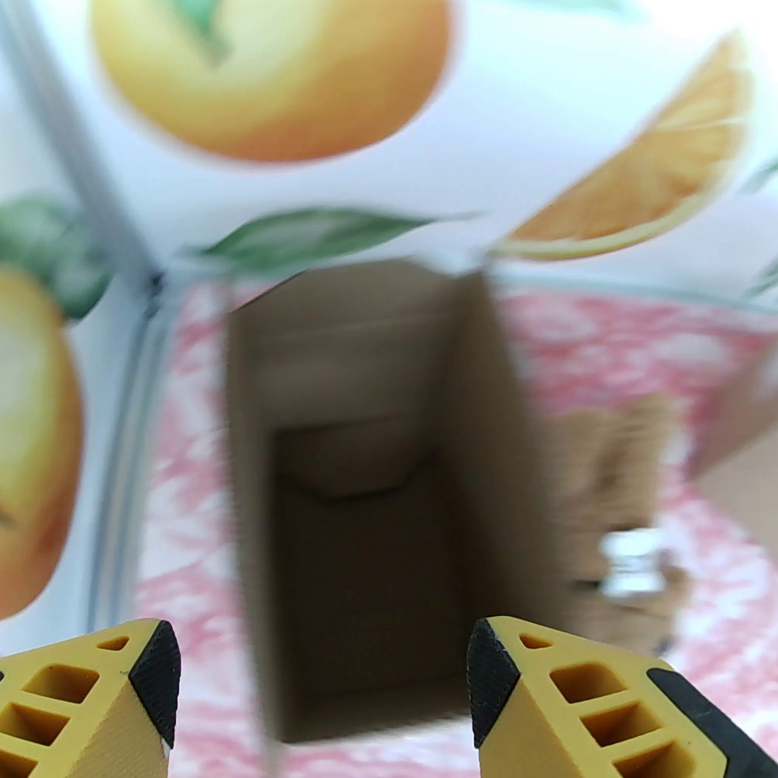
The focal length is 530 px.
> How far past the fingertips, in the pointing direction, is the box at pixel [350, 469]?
~11.4in
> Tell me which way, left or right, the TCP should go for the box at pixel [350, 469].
right
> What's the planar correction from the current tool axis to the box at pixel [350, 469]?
1.6in to the right; 6.9in down
